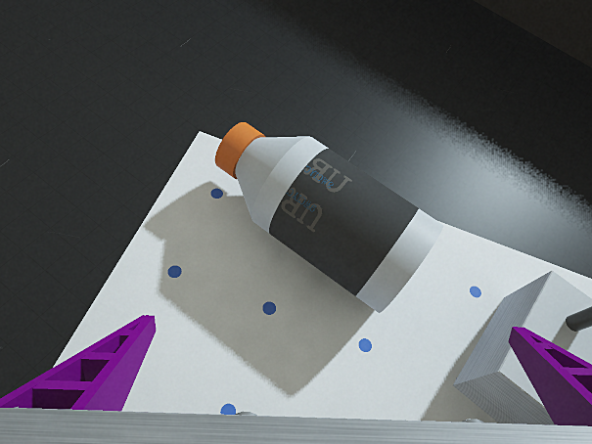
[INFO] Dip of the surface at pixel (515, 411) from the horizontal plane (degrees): 90°
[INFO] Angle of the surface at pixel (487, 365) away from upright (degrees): 0°
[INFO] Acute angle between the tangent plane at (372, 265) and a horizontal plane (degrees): 50°
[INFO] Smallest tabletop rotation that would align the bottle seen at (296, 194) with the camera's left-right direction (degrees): 36°
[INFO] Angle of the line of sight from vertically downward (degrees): 30°
